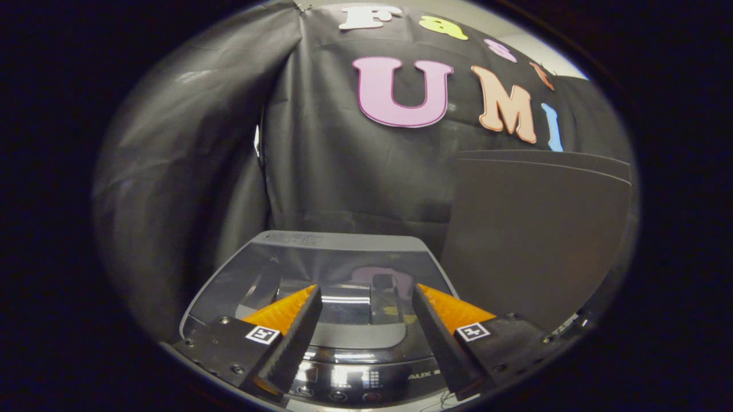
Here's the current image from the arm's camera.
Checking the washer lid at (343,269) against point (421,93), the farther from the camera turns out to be point (421,93).
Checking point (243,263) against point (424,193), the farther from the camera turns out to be point (424,193).
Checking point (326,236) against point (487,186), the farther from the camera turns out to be point (326,236).
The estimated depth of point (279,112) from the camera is 0.399 meters.
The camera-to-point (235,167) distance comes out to 0.352 meters.
